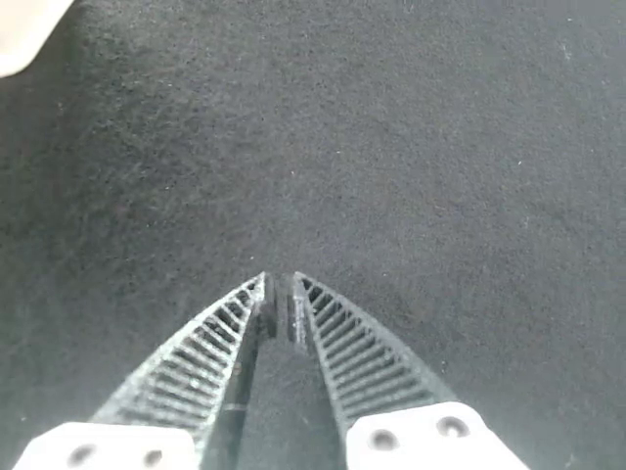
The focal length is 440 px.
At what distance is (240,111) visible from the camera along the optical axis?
0.195 metres

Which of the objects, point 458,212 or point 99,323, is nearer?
point 99,323

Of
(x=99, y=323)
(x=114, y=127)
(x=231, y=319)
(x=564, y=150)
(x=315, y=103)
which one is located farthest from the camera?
(x=564, y=150)

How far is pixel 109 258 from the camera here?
0.541 feet

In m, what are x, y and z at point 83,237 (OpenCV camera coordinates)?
(-0.083, 0.003, 0.165)

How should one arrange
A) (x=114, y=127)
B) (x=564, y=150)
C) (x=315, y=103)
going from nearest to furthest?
(x=114, y=127)
(x=315, y=103)
(x=564, y=150)

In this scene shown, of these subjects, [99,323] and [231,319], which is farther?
[99,323]

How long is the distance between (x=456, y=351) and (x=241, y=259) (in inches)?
3.81

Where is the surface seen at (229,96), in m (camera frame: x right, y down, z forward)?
(-0.034, -0.058, 0.196)

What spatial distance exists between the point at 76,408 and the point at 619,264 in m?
0.244

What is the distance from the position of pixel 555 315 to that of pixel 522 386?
0.121 feet

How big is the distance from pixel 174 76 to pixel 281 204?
0.237 feet

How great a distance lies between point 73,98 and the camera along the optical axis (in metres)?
0.179

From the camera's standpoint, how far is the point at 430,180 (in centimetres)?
20.7

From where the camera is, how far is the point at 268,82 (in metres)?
0.203

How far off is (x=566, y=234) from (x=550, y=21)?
0.131 meters

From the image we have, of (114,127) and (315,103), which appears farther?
(315,103)

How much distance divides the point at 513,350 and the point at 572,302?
0.135 feet

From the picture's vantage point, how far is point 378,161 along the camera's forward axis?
204 mm

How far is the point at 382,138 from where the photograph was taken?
0.208 metres

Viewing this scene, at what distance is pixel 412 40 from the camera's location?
0.230m

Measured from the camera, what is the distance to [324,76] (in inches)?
8.31

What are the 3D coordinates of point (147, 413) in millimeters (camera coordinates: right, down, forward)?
(-29, 34, 82)
